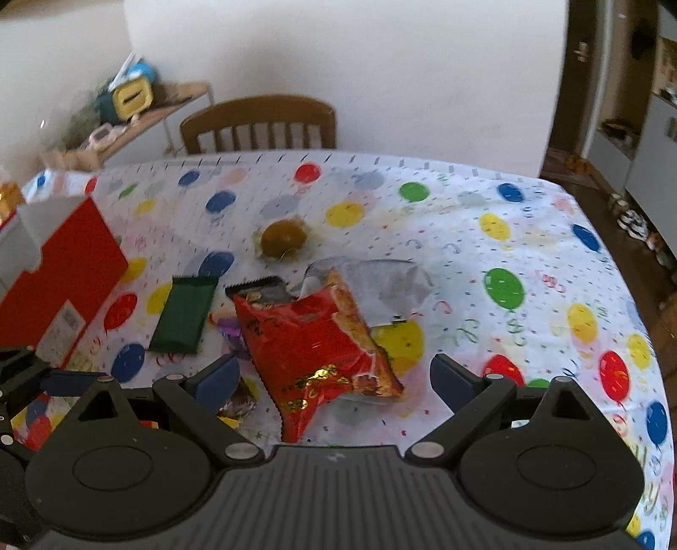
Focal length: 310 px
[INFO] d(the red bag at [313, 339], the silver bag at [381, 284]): 3.6 inches
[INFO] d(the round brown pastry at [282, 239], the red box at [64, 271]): 9.4 inches
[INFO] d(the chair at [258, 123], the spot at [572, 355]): 32.6 inches
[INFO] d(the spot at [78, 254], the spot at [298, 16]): 38.9 inches
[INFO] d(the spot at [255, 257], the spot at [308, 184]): 6.0 inches
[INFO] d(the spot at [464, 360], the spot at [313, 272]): 5.5 inches
